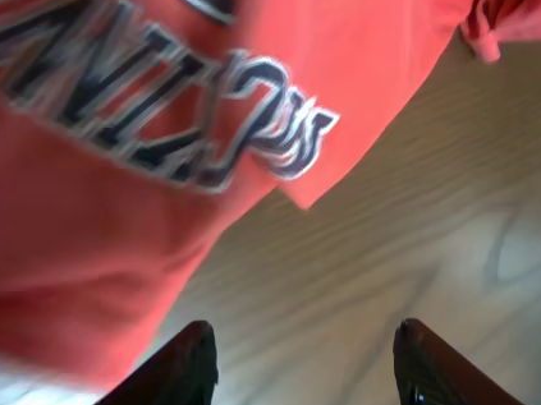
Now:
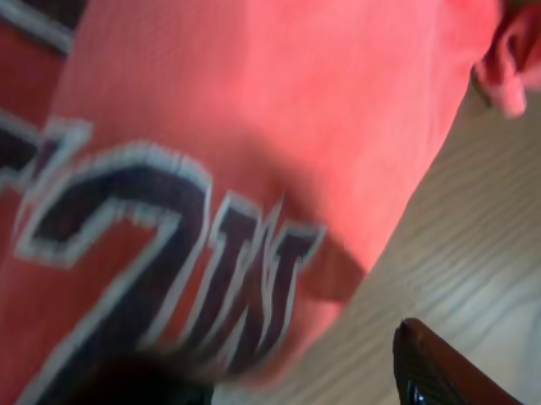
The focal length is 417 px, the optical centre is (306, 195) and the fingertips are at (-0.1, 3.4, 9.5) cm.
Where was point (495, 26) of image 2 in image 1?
out of view
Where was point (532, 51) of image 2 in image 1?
[500, 12]
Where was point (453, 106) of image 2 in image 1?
[435, 55]
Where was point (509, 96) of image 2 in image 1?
[485, 48]
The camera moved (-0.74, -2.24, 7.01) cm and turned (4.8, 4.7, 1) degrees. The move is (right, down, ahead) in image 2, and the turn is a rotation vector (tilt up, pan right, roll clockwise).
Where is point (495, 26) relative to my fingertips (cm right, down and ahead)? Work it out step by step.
Same point in image 1: out of view, so can't triangulate
Depth ≈ 17.4 cm
Right of the camera ≈ 8.0 cm
Down from the camera ≈ -7.2 cm
From the fingertips = (right, down, depth) - fingertips = (8.0, -7.2, 17.4) - (-0.1, 3.4, 9.5) = (8.1, -10.6, 7.9) cm
Would closing now pinch that exact spot? no
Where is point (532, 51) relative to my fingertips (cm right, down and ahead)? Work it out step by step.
Same point in image 1: (500, 12)
Lens distortion: small
With the camera's turn undone = (500, 12) rotated by (-4.8, -4.7, -1) degrees = (452, 55)
Shift in x = 452 - 532 = -80 px
Pixels from centre = 452 - 306 = 146 px
Depth = (focal length · move right - pixels from centre · move ahead) / shift = (417 · (-0.74) - 146 · 7.01) / (-80) = (-308.58 - 1023.46) / (-80) = -1332.04 / (-80) = 16.7 cm
Right of the camera = (x - centre x) · depth / focal length = (532 - 306) · 16.7 / 417 = 9.1 cm
Down from the camera = (y - centre y) · depth / focal length = (51 - 195) · 16.7 / 417 = -5.8 cm
From the fingertips = (right, down, depth) - fingertips = (9.1, -5.8, 16.7) - (-0.1, 3.4, 9.5) = (9.2, -9.2, 7.2) cm
Would closing now pinch that exact spot? no
